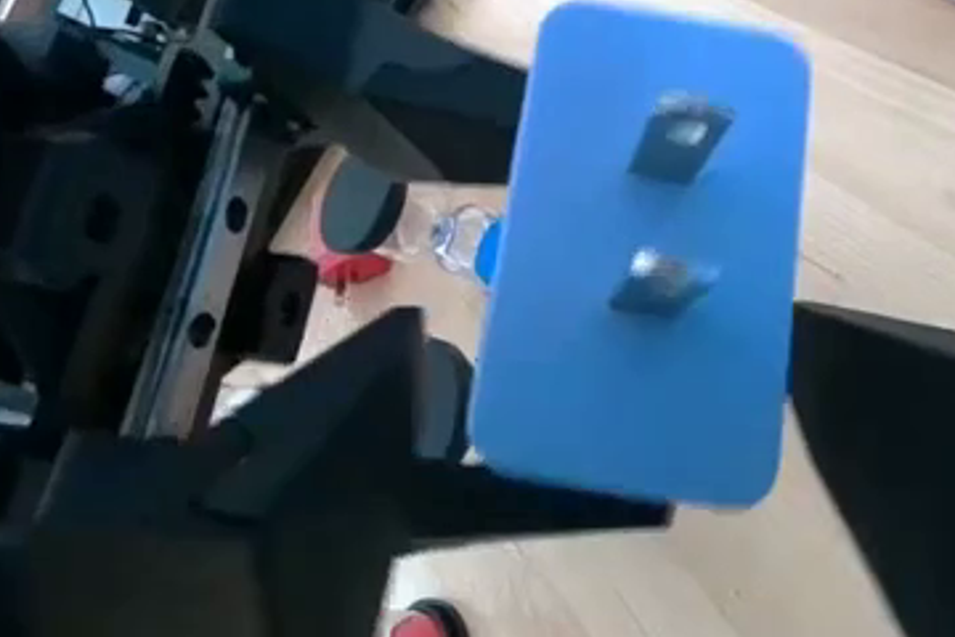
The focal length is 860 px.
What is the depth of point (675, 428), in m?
0.08
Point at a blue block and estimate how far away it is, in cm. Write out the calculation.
Location: (630, 402)
Edges: (615, 491), (694, 20)
Size in the image = √((694 - 615)² + (491 - 20)²) = 478 px
True size ≈ 4.6 cm
Depth = focal length · true size / size in the image = 860 · 4.6 / 478 = 8.3 cm
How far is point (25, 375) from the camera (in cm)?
12.6
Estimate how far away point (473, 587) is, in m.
0.36
